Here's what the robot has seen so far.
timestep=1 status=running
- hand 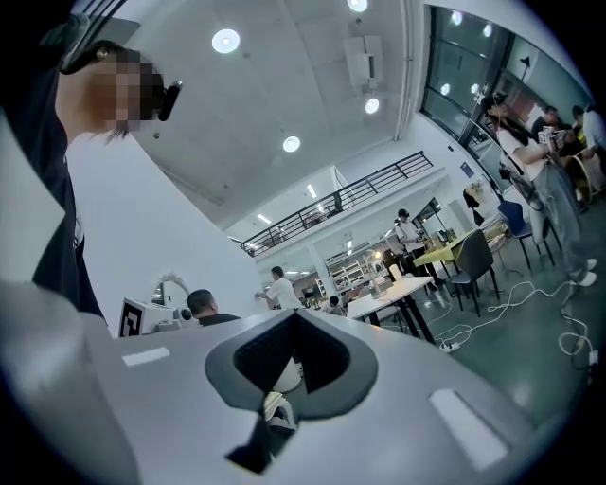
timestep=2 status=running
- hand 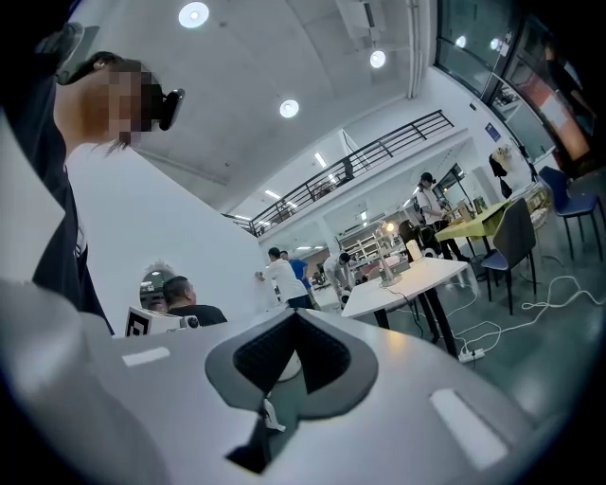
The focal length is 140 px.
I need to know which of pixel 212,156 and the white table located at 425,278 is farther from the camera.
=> pixel 212,156
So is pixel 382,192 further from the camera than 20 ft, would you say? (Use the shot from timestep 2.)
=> no
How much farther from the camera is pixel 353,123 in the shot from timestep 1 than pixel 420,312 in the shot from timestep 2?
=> 10 ft
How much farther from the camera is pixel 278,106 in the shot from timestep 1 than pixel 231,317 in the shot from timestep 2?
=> 6 ft
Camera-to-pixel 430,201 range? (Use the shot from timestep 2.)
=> 6 ft
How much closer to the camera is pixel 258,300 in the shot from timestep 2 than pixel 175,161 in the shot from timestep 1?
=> 5 ft
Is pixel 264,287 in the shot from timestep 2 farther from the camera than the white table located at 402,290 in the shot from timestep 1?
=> yes
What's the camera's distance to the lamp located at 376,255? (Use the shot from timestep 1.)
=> 4 ft
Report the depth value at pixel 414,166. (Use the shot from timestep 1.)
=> 13 ft
